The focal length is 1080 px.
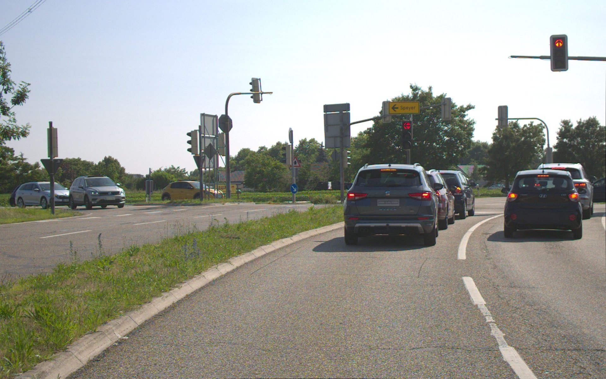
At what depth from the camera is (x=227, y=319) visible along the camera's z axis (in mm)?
10725

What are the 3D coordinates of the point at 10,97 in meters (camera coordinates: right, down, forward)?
(-8.41, -2.54, 31.35)

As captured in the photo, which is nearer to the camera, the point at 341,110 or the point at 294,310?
the point at 294,310

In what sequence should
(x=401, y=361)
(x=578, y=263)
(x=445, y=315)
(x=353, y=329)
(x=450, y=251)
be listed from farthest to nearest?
(x=450, y=251)
(x=578, y=263)
(x=445, y=315)
(x=353, y=329)
(x=401, y=361)

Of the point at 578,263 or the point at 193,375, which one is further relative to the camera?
the point at 578,263

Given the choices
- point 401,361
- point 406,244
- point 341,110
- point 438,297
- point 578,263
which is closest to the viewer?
point 401,361

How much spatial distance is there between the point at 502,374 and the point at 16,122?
87.3 ft

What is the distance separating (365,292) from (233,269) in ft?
10.4

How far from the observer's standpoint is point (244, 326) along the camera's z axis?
1015 centimetres

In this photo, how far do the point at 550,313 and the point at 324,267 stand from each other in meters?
5.39

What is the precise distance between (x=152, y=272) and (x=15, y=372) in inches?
235

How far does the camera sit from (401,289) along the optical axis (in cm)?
1336

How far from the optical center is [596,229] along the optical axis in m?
26.2

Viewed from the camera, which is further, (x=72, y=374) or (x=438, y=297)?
(x=438, y=297)

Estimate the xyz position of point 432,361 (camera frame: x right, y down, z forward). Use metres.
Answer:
(1.03, 1.36, 8.40)

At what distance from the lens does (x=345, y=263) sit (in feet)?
55.3

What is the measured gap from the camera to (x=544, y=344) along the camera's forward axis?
925cm

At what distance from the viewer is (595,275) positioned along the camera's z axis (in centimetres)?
1509

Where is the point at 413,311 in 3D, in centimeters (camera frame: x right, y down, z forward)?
(118, 131, 1135)

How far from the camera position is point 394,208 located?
2052cm

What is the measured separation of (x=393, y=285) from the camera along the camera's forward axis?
1376 cm

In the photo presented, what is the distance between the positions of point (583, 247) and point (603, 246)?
43 centimetres

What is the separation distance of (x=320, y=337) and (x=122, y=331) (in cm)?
174
